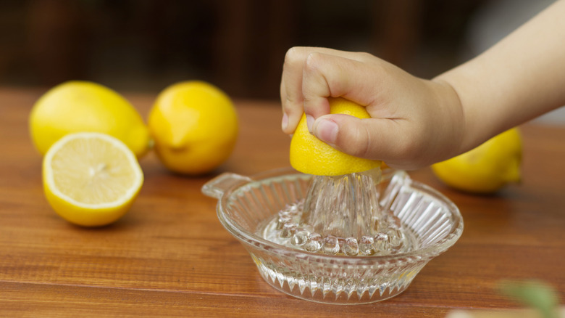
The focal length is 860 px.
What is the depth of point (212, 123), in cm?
60.7
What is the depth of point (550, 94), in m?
0.515
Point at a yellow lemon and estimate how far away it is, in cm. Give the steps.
Pixel: (85, 116)
Edges: (32, 110), (146, 126)
Size in pixels = sqrt((146 - 32)^2 + (126 - 110)^2) = 115 px
True size: about 8.0 cm
Distance from the camera = focal length * true size / size in pixels = 860 * 8.0 / 115 = 59.8 cm
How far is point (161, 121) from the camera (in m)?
0.612
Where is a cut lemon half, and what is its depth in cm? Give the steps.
Pixel: (90, 178)
Edges: (43, 165), (138, 190)
Size in pixels = sqrt((138 - 43)^2 + (190 - 165)^2) = 98 px
True size: about 6.1 cm
Distance from the camera = focal length * true size / size in pixels = 860 * 6.1 / 98 = 53.5 cm
